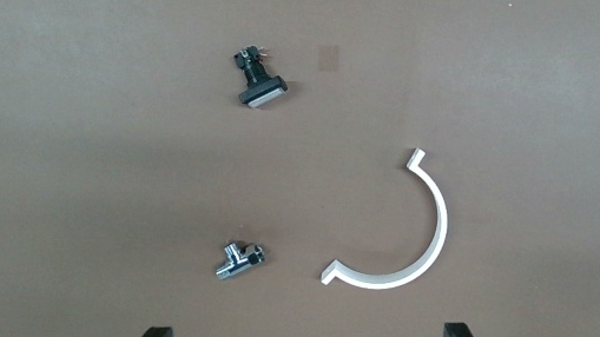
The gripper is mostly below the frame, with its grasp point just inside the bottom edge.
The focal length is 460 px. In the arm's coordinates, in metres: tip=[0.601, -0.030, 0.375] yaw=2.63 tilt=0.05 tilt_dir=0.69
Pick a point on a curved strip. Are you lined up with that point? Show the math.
Curved strip: at (337, 270)
Spot straight below the gripper: (336, 172)
Error right in the picture ~ -0.001 m
Error up in the picture ~ -0.114 m
Picture right, in the arm's axes = (cos(yaw), sin(yaw)) = (cos(2.63), sin(2.63)) = (-0.872, 0.490)
Picture up, in the arm's axes = (-sin(yaw), cos(yaw)) = (-0.490, -0.872)
Move = error right * picture right + error up * picture up = -0.001 * (-0.872, 0.490) + (-0.114) * (-0.490, -0.872) = (0.057, 0.099) m
Goal = tip + move = (0.601, -0.030) + (0.057, 0.099) = (0.658, 0.069) m
Length of the move = sqrt(0.057**2 + 0.099**2) = 0.114 m
Lined up (within 0.02 m)? 0.114 >= 0.02, so no
